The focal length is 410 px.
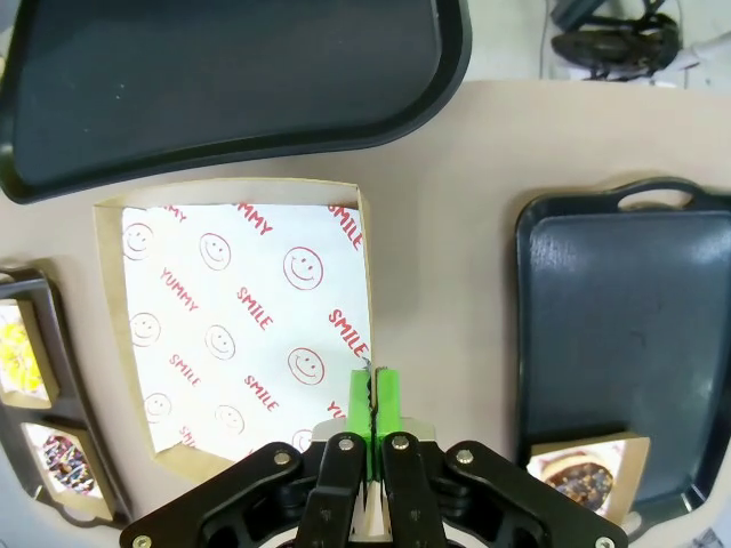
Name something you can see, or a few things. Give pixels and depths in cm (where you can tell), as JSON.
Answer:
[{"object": "dark chocolate donut", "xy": [577, 477], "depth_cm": 34.0}, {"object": "empty paper-lined box", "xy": [246, 329]}, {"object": "small black tray", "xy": [230, 80]}]

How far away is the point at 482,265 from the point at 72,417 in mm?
540

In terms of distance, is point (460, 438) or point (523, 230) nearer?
point (523, 230)

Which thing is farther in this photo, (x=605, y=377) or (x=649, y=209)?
(x=605, y=377)

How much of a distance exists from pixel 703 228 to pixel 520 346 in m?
0.23

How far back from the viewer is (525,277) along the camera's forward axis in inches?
13.04

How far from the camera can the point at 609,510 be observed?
1.174ft

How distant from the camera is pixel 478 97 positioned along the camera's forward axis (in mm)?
316

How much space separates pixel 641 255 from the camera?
321 mm

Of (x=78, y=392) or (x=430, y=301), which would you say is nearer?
(x=430, y=301)

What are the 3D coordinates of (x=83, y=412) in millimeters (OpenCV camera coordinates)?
(-347, 158, 407)

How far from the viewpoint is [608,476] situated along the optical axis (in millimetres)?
339

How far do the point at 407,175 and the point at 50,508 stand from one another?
80.5 cm

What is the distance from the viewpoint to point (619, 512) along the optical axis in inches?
14.05

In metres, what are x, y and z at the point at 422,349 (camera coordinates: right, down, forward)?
(0.050, 0.059, 0.367)

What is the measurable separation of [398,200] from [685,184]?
25.9cm

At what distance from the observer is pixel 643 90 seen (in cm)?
29.3

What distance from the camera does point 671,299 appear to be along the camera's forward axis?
0.33 meters
